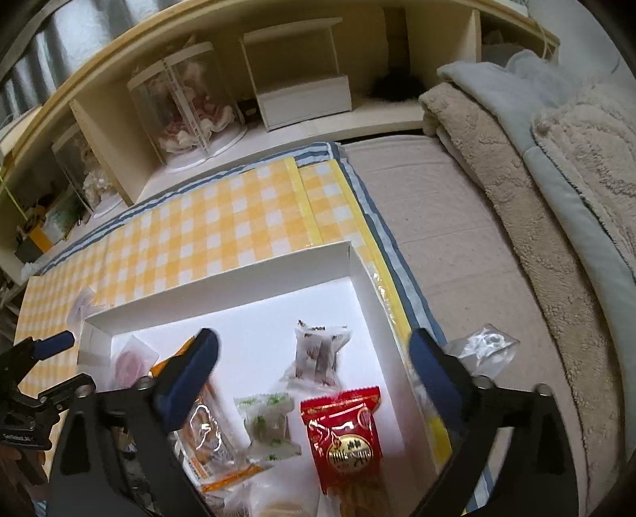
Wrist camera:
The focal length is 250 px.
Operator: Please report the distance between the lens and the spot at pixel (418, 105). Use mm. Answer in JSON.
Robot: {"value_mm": 412}
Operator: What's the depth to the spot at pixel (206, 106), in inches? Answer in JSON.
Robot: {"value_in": 13.5}
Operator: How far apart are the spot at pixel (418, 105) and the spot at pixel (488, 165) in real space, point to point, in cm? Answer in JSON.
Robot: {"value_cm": 26.6}
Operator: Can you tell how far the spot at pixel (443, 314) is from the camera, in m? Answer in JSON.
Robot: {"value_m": 0.208}
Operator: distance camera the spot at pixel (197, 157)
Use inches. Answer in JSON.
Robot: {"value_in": 15.1}
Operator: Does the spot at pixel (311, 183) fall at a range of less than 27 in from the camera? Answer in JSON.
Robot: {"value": true}
